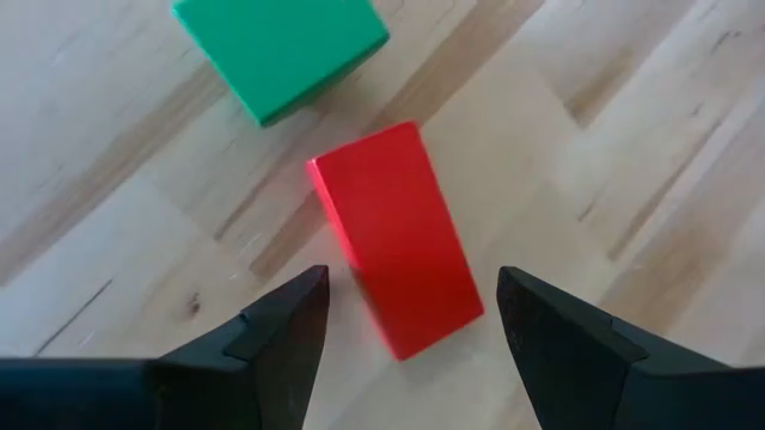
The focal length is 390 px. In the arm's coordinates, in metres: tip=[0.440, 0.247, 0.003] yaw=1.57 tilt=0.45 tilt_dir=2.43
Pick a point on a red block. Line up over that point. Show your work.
Red block: at (397, 253)
Spot straight below the gripper: (420, 286)
Gap right in the picture ~ -0.009 m
Gap up in the picture ~ 0.010 m
Picture right, in the arm's axes = (cos(yaw), sin(yaw)) = (cos(1.57), sin(1.57)) = (0.001, 1.000)
Picture up, in the arm's axes = (-sin(yaw), cos(yaw)) = (-1.000, 0.001)
Move = gap right * picture right + gap up * picture up = -0.009 * (0.001, 1.000) + 0.010 * (-1.000, 0.001) = (-0.010, -0.009) m
Goal = tip + move = (0.440, 0.247) + (-0.010, -0.009) = (0.430, 0.238) m
Length of the move = sqrt((-0.010)**2 + (-0.009)**2) = 0.013 m
Lined up to begin with (within 0.02 m)? 0.013 < 0.02, so yes
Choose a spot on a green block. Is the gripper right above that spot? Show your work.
Green block: at (281, 49)
Spot straight below the gripper: (420, 286)
Gap right in the picture ~ -0.038 m
Gap up in the picture ~ 0.058 m
Picture right, in the arm's axes = (cos(yaw), sin(yaw)) = (cos(1.57), sin(1.57)) = (0.001, 1.000)
Picture up, in the arm's axes = (-sin(yaw), cos(yaw)) = (-1.000, 0.001)
Move = gap right * picture right + gap up * picture up = -0.038 * (0.001, 1.000) + 0.058 * (-1.000, 0.001) = (-0.058, -0.038) m
Goal = tip + move = (0.440, 0.247) + (-0.058, -0.038) = (0.382, 0.209) m
Length of the move = sqrt((-0.058)**2 + (-0.038)**2) = 0.069 m
Lined up (within 0.02 m)? 0.069 >= 0.02, so no
